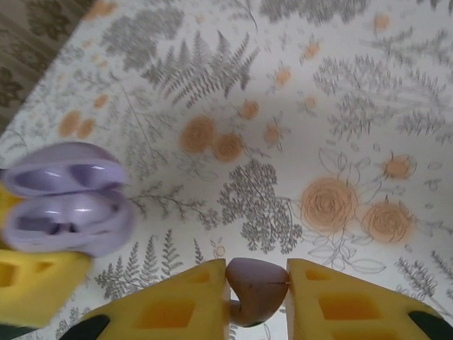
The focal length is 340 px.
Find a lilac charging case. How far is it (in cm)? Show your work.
Location: (75, 210)
Edges: (65, 143), (68, 249)
Size in pixels = √((68 - 65)² + (249 - 143)²) = 106 px
Physical size ≈ 4.4 cm
Depth = focal length × physical size / size in pixels = 340 × 4.4 / 106 = 14.1 cm
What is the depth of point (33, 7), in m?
0.556
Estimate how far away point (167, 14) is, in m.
0.445
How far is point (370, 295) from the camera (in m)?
0.070
